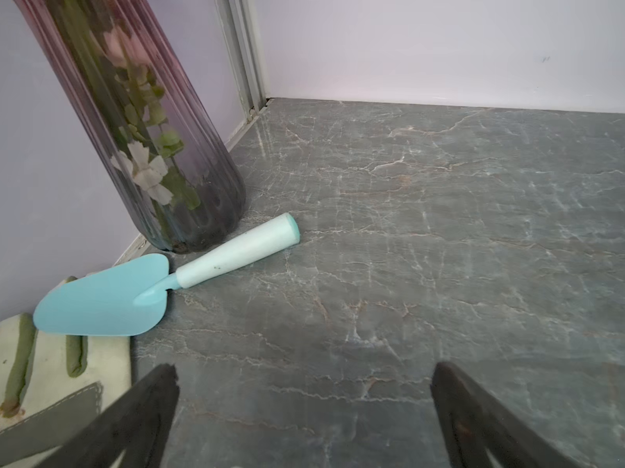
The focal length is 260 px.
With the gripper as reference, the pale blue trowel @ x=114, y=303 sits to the left.
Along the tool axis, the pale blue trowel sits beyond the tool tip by four inches.
